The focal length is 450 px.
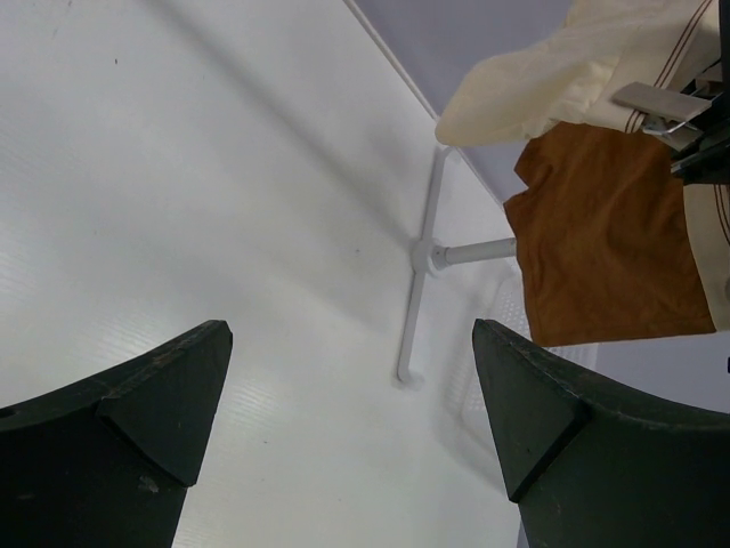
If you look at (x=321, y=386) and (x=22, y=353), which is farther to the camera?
(x=321, y=386)

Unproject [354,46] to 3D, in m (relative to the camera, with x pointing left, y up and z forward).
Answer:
(0.018, 0.305, 0.579)

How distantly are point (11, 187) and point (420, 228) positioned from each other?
0.472m

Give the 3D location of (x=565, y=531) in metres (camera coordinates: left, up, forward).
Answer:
(-0.038, -0.049, 0.086)

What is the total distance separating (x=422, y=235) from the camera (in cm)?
65.0

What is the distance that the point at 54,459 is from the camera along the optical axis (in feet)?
0.224

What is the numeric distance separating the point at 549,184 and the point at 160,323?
0.362 meters

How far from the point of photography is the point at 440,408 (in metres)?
0.653

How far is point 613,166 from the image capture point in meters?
0.360

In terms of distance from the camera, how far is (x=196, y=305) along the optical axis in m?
0.400

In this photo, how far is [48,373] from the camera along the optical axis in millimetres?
317

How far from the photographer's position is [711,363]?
787 mm

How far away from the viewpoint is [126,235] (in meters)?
0.362

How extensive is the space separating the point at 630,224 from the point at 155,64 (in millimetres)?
421

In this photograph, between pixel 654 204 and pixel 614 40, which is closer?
pixel 614 40

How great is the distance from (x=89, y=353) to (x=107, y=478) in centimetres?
30.2

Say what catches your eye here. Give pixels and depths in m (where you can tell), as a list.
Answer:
- table (354,388): 0.532 m
- rust-brown garment (605,240)

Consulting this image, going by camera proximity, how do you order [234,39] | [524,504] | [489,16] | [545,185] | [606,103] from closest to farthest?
[524,504] → [606,103] → [545,185] → [234,39] → [489,16]
